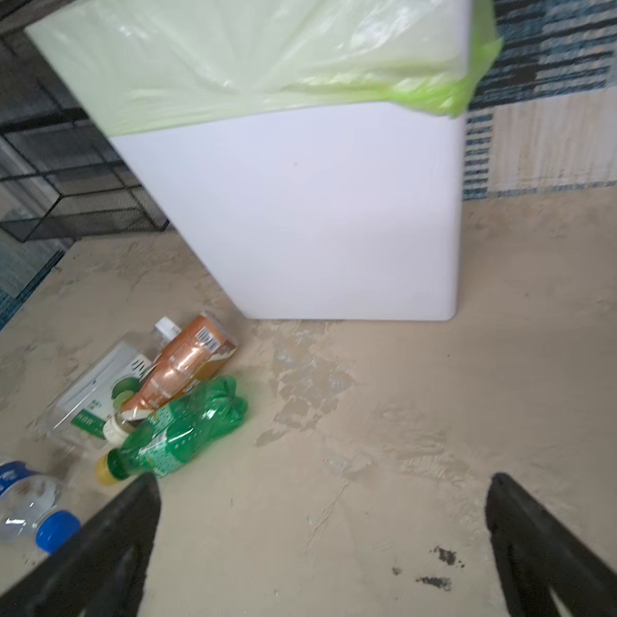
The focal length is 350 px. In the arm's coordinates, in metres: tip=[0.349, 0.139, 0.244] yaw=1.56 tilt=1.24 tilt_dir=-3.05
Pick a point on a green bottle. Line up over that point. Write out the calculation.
Green bottle: at (182, 430)
Spot straight below the gripper: (408, 597)
Offset right in the picture ≈ -0.191 m
Offset up in the picture ≈ 0.121 m
Picture right, in the arm's axes = (cos(yaw), sin(yaw)) = (cos(1.56), sin(1.56)) = (0.011, 1.000)
Picture up, in the arm's axes = (-sin(yaw), cos(yaw)) = (-1.000, 0.011)
Move = offset right × picture right + offset up × picture up = -0.191 × (0.011, 1.000) + 0.121 × (-1.000, 0.011) = (-0.123, -0.190) m
New position = tip + move = (0.349, 0.139) + (-0.123, -0.190) = (0.226, -0.051) m
Distance to move = √((-0.123)² + (-0.190)²) = 0.226 m
Lined up before moving (within 0.02 m)? 0.226 ≥ 0.02, so no
